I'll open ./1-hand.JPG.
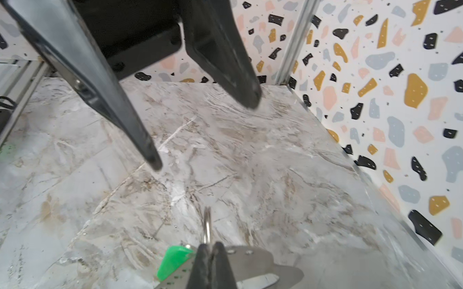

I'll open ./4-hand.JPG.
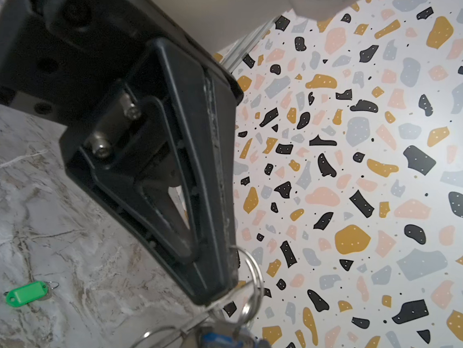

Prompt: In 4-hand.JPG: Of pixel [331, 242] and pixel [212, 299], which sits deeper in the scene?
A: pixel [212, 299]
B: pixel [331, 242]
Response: B

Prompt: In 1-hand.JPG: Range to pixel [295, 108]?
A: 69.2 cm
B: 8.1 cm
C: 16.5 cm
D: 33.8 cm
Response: A

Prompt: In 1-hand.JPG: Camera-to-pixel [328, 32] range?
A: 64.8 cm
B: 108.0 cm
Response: A

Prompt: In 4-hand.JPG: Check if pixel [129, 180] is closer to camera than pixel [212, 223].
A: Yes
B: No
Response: B

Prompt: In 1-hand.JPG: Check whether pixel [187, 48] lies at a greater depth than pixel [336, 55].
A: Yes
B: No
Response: B

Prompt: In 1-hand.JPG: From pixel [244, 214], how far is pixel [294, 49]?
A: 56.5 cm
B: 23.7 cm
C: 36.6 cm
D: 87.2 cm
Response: A

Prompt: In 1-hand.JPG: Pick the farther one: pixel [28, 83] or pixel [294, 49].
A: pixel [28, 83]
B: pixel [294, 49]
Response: B

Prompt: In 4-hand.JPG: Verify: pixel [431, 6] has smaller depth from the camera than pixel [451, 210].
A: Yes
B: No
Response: B

